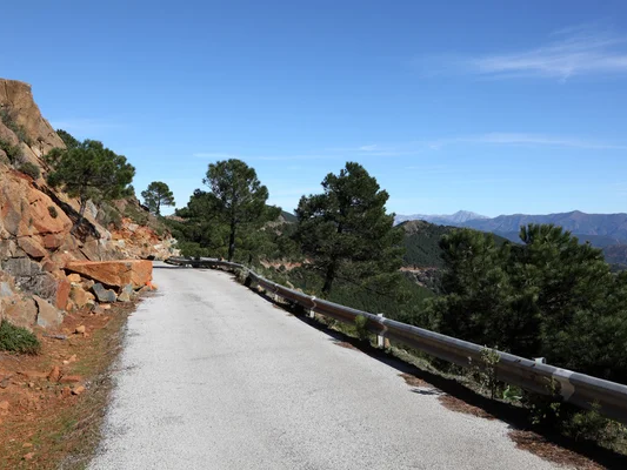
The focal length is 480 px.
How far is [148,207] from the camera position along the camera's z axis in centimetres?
6904

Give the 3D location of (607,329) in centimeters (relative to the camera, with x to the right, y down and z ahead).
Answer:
(725, 233, 1189)

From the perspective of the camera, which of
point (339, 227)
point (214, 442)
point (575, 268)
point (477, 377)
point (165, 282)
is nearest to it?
point (214, 442)

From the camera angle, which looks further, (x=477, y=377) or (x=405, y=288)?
(x=405, y=288)

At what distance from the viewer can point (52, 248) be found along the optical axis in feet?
47.7

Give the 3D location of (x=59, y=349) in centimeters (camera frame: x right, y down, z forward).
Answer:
(-507, 229, 956)

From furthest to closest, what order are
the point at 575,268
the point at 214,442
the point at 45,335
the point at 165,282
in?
the point at 165,282 > the point at 575,268 > the point at 45,335 > the point at 214,442

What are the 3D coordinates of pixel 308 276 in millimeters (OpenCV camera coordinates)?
(-299, 2622, 30171)

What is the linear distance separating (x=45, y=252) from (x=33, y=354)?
224 inches

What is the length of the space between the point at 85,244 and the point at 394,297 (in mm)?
17009

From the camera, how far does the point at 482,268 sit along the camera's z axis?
20.1m

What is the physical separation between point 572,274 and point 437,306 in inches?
206

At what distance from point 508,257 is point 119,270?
15.9 meters

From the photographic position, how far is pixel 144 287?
62.4ft

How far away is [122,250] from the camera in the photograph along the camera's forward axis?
108ft

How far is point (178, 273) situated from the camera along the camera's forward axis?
2982cm

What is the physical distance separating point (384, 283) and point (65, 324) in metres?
19.0

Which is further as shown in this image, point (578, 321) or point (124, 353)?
point (578, 321)

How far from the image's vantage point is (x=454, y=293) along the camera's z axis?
65.5 ft

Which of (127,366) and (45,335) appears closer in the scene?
(127,366)

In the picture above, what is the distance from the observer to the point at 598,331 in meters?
12.0

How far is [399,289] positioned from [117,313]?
701 inches

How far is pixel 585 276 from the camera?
17.2m
